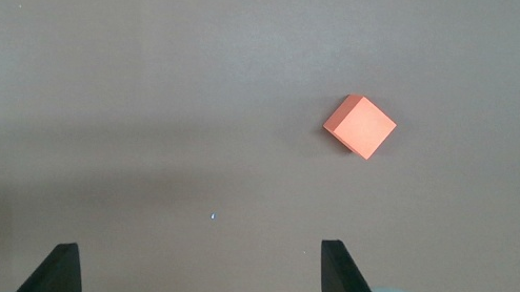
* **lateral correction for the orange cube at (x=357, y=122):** right
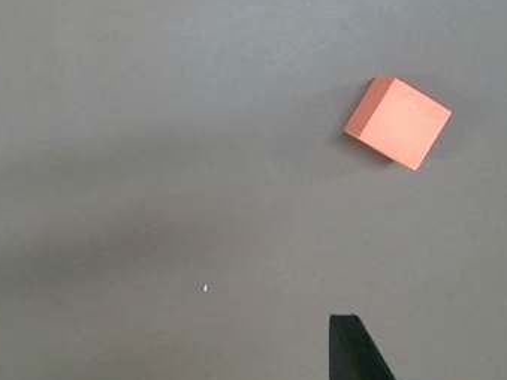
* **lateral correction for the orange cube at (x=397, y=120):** right
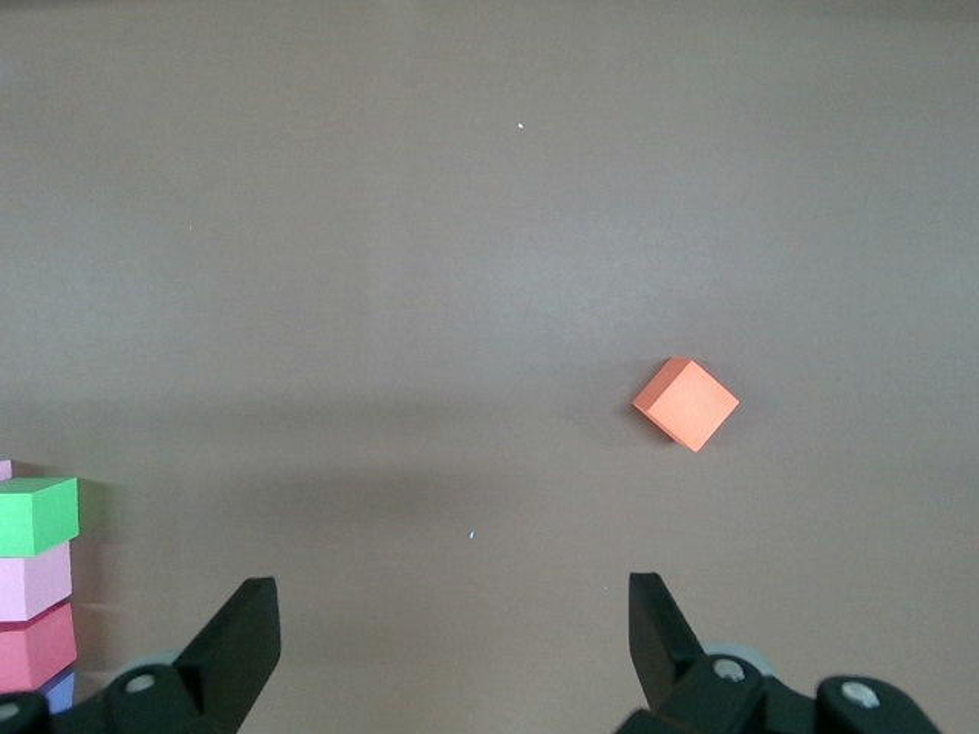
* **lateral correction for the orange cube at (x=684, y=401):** right
